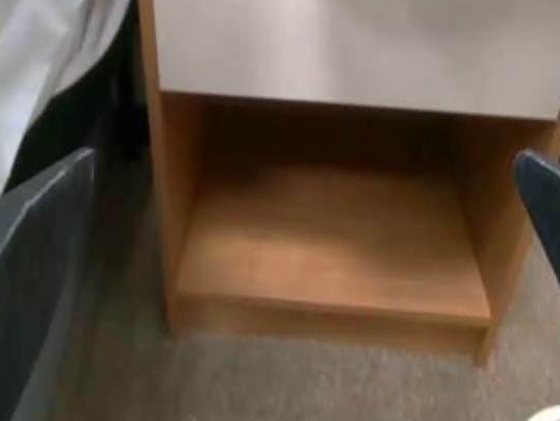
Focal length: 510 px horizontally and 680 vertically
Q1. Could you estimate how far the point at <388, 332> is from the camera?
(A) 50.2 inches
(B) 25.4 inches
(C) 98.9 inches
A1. B

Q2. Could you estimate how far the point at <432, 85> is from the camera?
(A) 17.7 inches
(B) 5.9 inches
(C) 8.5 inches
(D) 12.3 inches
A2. A

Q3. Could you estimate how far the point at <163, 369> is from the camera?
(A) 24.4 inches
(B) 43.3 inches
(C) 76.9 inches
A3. A

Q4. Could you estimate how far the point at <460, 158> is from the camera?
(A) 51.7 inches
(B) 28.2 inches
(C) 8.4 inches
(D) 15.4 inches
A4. B

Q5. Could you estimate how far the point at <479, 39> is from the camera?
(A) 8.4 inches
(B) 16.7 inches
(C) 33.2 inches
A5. B

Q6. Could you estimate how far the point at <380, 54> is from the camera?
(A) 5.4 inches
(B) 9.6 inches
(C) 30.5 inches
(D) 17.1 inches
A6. D

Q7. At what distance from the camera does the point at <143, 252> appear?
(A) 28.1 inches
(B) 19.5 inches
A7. A

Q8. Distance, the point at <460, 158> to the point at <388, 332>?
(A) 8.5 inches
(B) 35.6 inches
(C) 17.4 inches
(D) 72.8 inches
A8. A

